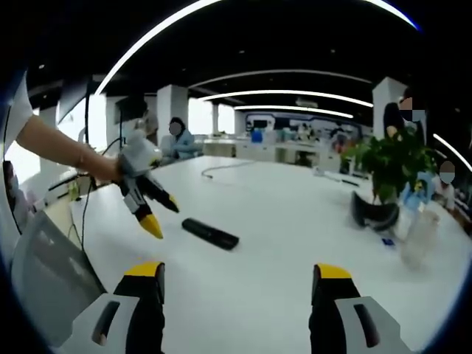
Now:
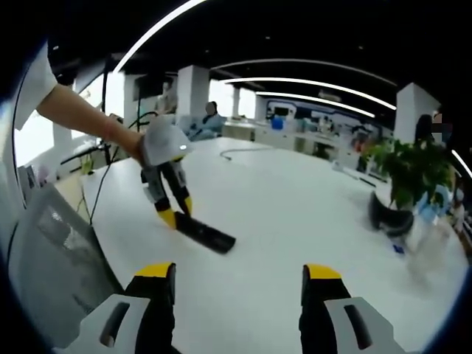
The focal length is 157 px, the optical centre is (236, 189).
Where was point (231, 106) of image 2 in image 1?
[211, 123]
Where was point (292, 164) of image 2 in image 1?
[273, 175]
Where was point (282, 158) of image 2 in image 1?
[263, 171]
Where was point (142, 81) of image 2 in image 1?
[123, 104]
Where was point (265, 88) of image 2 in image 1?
[243, 102]
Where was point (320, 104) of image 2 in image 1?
[298, 112]
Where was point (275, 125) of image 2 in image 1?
[255, 138]
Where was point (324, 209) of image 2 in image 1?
[307, 215]
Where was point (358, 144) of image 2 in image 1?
[339, 147]
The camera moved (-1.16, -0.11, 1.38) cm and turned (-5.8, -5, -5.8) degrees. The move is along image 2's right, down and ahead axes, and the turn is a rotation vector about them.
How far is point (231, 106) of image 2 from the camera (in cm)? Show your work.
Match in image 1: (211, 123)
Lens distortion: too large to triangulate
Depth ≈ 460.6 cm
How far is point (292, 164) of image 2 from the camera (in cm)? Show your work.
Match in image 1: (273, 175)
Lens distortion: small
Corrected for the turn = (273, 175) rotated by (5.8, 5, 5.8) degrees = (291, 163)
Shift in x = 291 - 292 = -1 px, too small to triangulate
Depth ≈ 75.0 cm
